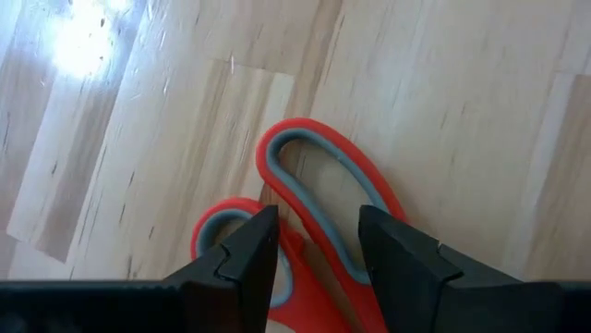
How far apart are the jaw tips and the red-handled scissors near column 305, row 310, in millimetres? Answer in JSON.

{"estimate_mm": 32}

